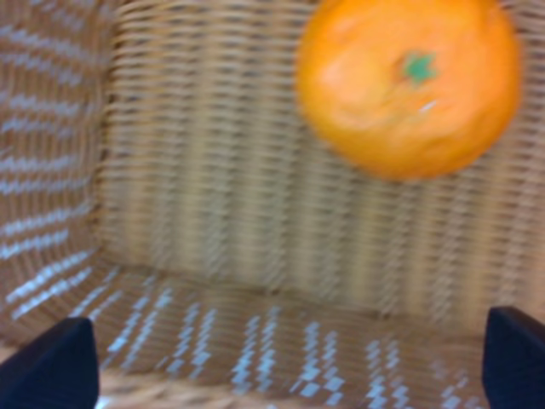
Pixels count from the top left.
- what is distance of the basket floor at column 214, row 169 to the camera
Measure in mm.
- It's 215 millimeters away.
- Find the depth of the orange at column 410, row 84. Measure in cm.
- Around 15.2 centimeters.
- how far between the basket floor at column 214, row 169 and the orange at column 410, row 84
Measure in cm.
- It's about 9.3 centimeters.
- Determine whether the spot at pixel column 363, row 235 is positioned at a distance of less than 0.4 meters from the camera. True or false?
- True
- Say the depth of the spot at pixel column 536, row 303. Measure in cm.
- It's 21.2 centimeters away.
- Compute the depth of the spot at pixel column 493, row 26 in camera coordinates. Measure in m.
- About 0.145 meters.
